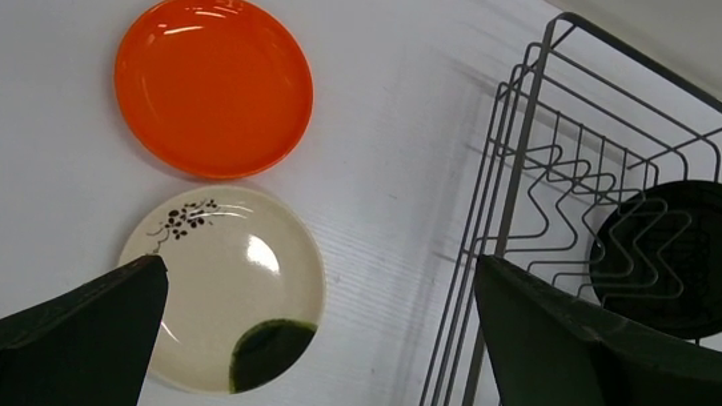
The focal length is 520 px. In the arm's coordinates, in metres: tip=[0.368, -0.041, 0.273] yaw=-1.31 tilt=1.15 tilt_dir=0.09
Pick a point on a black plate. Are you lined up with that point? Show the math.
Black plate: at (674, 254)
Where the gripper would land if it went straight down: (206, 307)
Error right in the picture ~ 0.395 m
Error up in the picture ~ 0.044 m
Picture right, in the arm's axes = (cos(yaw), sin(yaw)) = (cos(-1.31), sin(-1.31)) = (0.258, -0.966)
Picture up, in the arm's axes = (-sin(yaw), cos(yaw)) = (0.966, 0.258)
Move = error right * picture right + error up * picture up = 0.395 * (0.258, -0.966) + 0.044 * (0.966, 0.258) = (0.144, -0.370) m
Goal = tip + move = (0.368, -0.041) + (0.144, -0.370) = (0.512, -0.411) m
Length of the move = sqrt(0.144**2 + (-0.370)**2) = 0.397 m
Lined up (within 0.02 m)? 0.397 >= 0.02, so no
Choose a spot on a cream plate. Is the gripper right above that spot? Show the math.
Cream plate: at (243, 258)
Where the gripper would land if it went straight down: (206, 307)
Error right in the picture ~ 0.025 m
Error up in the picture ~ 0.037 m
Picture right, in the arm's axes = (cos(yaw), sin(yaw)) = (cos(-1.31), sin(-1.31)) = (0.258, -0.966)
Picture up, in the arm's axes = (-sin(yaw), cos(yaw)) = (0.966, 0.258)
Move = error right * picture right + error up * picture up = 0.025 * (0.258, -0.966) + 0.037 * (0.966, 0.258) = (0.042, -0.015) m
Goal = tip + move = (0.368, -0.041) + (0.042, -0.015) = (0.410, -0.056) m
Length of the move = sqrt(0.042**2 + (-0.015)**2) = 0.045 m
Lined up (within 0.02 m)? 0.045 >= 0.02, so no
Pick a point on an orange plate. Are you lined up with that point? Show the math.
Orange plate: at (213, 81)
Where the gripper would land if it went straight down: (206, 307)
Error right in the picture ~ -0.004 m
Error up in the picture ~ 0.175 m
Picture right, in the arm's axes = (cos(yaw), sin(yaw)) = (cos(-1.31), sin(-1.31)) = (0.258, -0.966)
Picture up, in the arm's axes = (-sin(yaw), cos(yaw)) = (0.966, 0.258)
Move = error right * picture right + error up * picture up = -0.004 * (0.258, -0.966) + 0.175 * (0.966, 0.258) = (0.168, 0.049) m
Goal = tip + move = (0.368, -0.041) + (0.168, 0.049) = (0.536, 0.008) m
Length of the move = sqrt(0.168**2 + 0.049**2) = 0.175 m
Lined up (within 0.02 m)? 0.175 >= 0.02, so no
